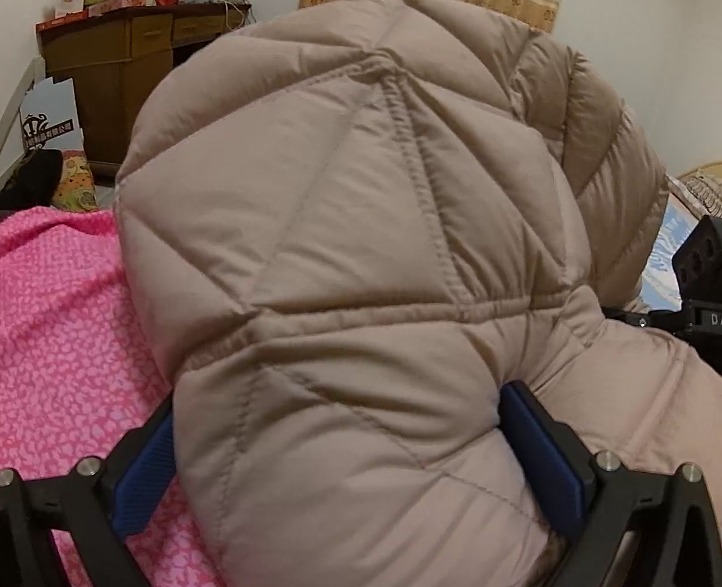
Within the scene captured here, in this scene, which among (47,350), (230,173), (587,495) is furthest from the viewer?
(47,350)

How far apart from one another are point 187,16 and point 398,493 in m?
1.836

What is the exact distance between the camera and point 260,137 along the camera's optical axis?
0.085 meters

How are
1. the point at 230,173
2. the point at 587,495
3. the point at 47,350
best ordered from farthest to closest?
1. the point at 47,350
2. the point at 230,173
3. the point at 587,495

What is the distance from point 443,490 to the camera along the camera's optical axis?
65 millimetres

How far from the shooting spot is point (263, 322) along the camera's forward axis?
0.069 m

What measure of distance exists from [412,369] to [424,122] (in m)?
0.068

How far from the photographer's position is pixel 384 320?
0.077 metres

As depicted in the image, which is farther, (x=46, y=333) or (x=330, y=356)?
(x=46, y=333)

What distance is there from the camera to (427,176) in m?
0.090

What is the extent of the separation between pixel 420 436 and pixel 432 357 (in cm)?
1.8

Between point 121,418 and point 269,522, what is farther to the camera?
point 121,418

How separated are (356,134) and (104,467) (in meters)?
0.105

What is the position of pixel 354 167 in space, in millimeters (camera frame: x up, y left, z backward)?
(31, 1, -84)

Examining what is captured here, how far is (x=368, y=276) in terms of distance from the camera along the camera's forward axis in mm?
77

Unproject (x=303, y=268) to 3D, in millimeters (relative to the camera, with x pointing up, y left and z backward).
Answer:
(5, 12, -74)

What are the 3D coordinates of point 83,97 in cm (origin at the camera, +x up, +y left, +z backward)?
(81.0, 113.0, -93.9)

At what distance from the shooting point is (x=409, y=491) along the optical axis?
6.3 centimetres

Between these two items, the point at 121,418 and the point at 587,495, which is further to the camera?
the point at 121,418

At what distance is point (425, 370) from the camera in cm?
7.6

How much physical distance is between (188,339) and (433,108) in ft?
0.306

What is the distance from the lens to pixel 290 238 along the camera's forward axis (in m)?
0.077
